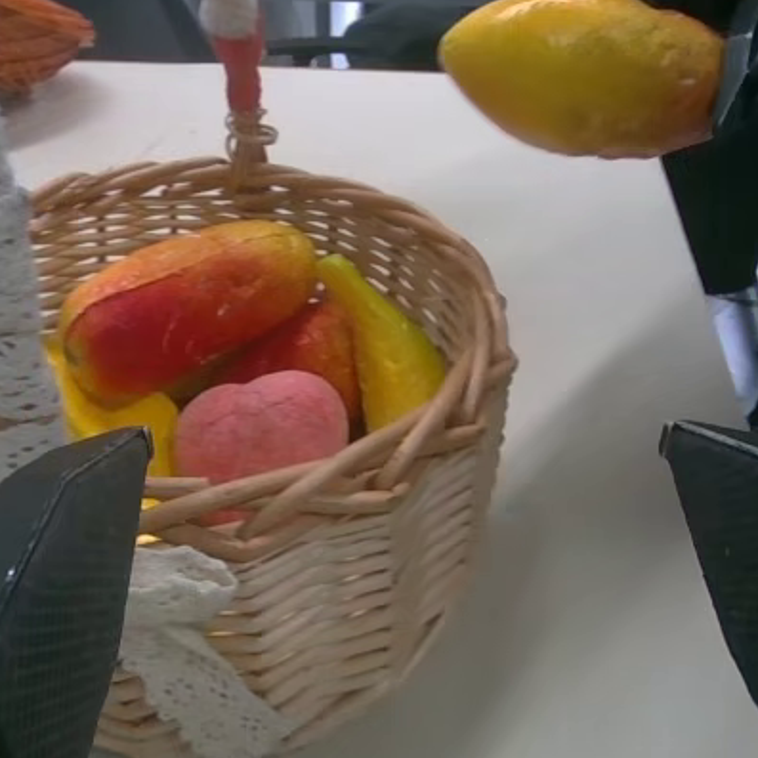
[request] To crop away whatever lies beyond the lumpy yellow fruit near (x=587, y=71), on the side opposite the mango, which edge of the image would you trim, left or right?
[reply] Right
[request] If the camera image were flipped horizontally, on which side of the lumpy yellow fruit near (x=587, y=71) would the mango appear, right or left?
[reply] Right
